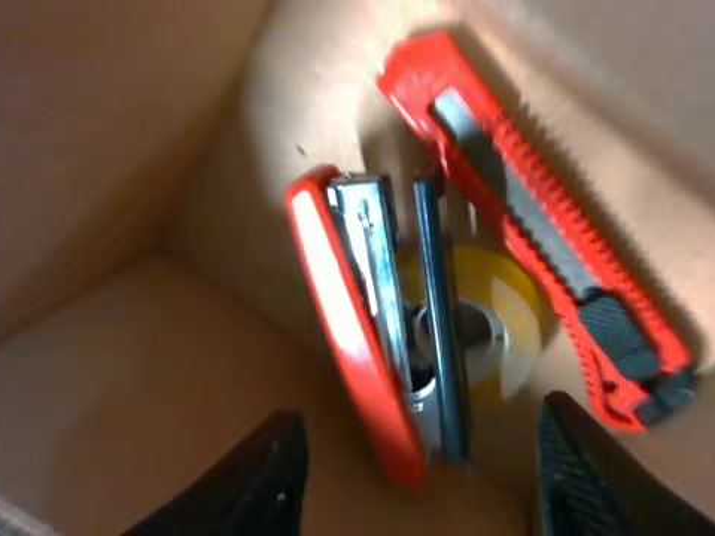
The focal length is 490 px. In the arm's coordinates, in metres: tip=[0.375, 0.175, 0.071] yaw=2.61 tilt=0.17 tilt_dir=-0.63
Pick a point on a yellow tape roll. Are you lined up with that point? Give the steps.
Yellow tape roll: at (498, 298)
Spot straight below the gripper: (434, 325)
Gap right in the picture ~ 0.017 m
Gap up in the picture ~ 0.001 m
Picture right, in the arm's axes = (cos(yaw), sin(yaw)) = (cos(2.61), sin(2.61)) = (-0.862, 0.507)
Picture up, in the arm's axes = (-sin(yaw), cos(yaw)) = (-0.507, -0.862)
Move = gap right * picture right + gap up * picture up = 0.017 * (-0.862, 0.507) + 0.001 * (-0.507, -0.862) = (-0.015, 0.008) m
New position = tip + move = (0.375, 0.175) + (-0.015, 0.008) = (0.360, 0.183) m
Length of the move = sqrt((-0.015)**2 + 0.008**2) = 0.017 m
Lined up (within 0.02 m)? 0.017 < 0.02, so yes
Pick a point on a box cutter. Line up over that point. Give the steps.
Box cutter: at (630, 349)
Spot straight below the gripper: (434, 325)
Gap right in the picture ~ 0.060 m
Gap up in the picture ~ -0.016 m
Picture right, in the arm's axes = (cos(yaw), sin(yaw)) = (cos(2.61), sin(2.61)) = (-0.862, 0.507)
Picture up, in the arm's axes = (-sin(yaw), cos(yaw)) = (-0.507, -0.862)
Move = gap right * picture right + gap up * picture up = 0.060 * (-0.862, 0.507) + (-0.016) * (-0.507, -0.862) = (-0.044, 0.044) m
New position = tip + move = (0.375, 0.175) + (-0.044, 0.044) = (0.331, 0.219) m
Length of the move = sqrt((-0.044)**2 + 0.044**2) = 0.062 m
Lined up before moving (within 0.02 m)? 0.062 >= 0.02, so no
